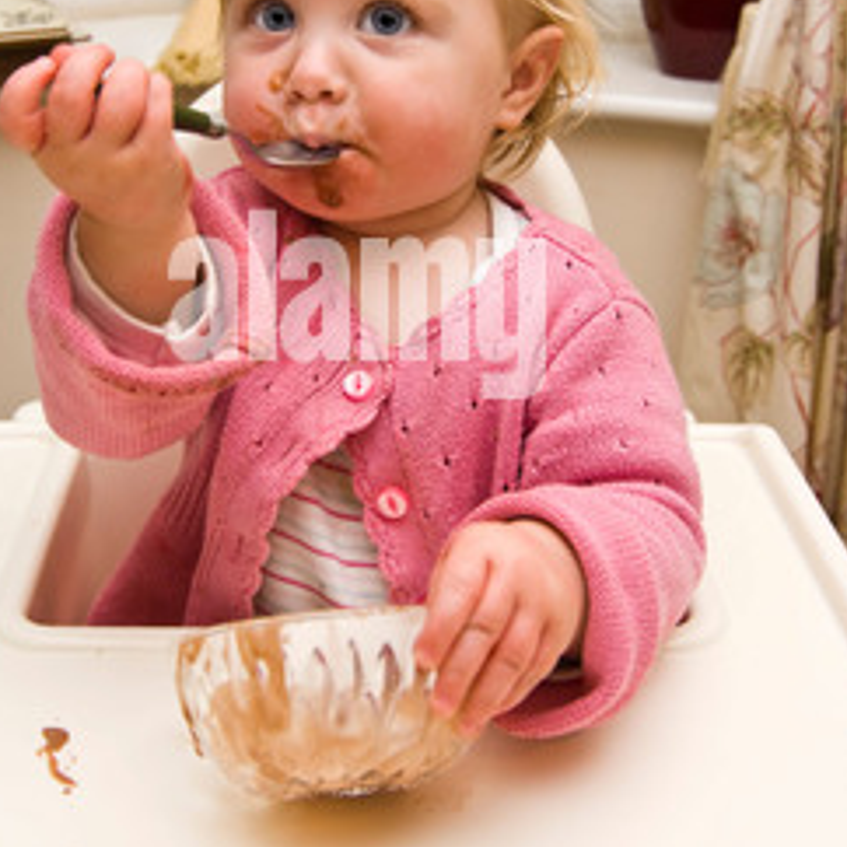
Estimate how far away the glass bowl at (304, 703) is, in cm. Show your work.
Edges: (183, 722), (431, 692)
Real size ≈ 9.9 cm
Size in the image = √((431 − 183)² + (722 − 692)²) = 250 px
Focal length ≈ 1460 px
Depth = focal length × real size ÷ size in the image = 1460 × 9.9 ÷ 250 = 57.8 cm
